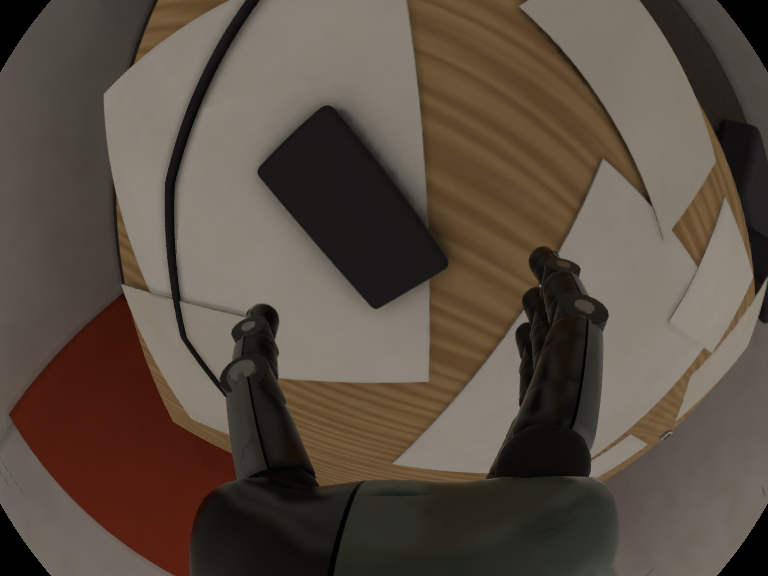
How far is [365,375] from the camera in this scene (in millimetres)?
388

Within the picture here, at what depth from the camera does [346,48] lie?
0.179 meters

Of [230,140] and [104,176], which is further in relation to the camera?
[104,176]

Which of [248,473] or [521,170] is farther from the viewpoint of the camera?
[521,170]

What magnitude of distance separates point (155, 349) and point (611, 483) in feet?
10.875

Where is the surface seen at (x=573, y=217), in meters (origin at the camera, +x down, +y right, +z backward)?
(-0.082, 0.220, -0.246)

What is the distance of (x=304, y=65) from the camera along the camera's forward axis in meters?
0.189

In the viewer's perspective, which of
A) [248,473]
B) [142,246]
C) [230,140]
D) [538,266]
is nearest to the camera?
[248,473]

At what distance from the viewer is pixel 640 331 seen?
0.312 metres

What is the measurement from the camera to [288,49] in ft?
0.585

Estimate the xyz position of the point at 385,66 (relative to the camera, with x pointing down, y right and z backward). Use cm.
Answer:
(-20.8, 0.1, -18.9)

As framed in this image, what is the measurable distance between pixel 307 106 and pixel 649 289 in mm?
534

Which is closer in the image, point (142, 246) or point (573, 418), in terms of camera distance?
point (573, 418)

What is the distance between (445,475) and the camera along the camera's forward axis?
599 millimetres

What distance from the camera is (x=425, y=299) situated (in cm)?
31.2

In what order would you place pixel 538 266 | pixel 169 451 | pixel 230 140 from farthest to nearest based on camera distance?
pixel 169 451, pixel 230 140, pixel 538 266

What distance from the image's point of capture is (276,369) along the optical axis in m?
0.102

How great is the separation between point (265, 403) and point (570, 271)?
0.393ft

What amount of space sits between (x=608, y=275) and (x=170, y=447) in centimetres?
168.8

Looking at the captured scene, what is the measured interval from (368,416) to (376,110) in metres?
0.471

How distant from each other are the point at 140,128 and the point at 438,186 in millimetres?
416

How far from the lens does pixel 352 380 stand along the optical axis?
39.6 centimetres

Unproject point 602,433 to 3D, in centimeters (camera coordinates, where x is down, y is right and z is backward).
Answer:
(41.5, 62.3, -49.3)
